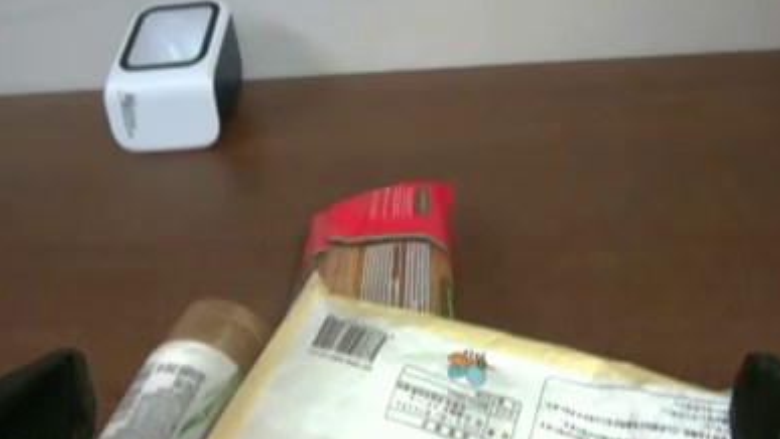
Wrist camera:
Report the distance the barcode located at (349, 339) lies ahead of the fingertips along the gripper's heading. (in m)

The axial distance from the jaws to the barcode located at (349, 339) is 0.114 m.

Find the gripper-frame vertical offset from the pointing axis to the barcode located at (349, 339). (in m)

For the arm to point straight at the barcode located at (349, 339), its up/down shift in the tool frame is 0.091 m down.

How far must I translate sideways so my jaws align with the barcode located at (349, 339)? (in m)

The TCP must translate sideways to align with the barcode located at (349, 339), by 0.022 m left.

